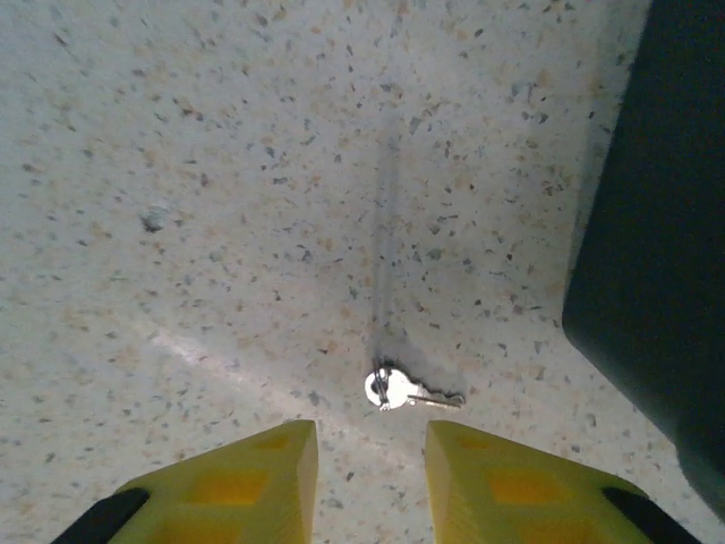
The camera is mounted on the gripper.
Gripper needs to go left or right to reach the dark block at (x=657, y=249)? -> right
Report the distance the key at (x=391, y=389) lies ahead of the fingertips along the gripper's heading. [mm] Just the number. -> 39
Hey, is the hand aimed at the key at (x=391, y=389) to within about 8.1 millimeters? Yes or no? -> no
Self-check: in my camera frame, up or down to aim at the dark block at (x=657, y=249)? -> up
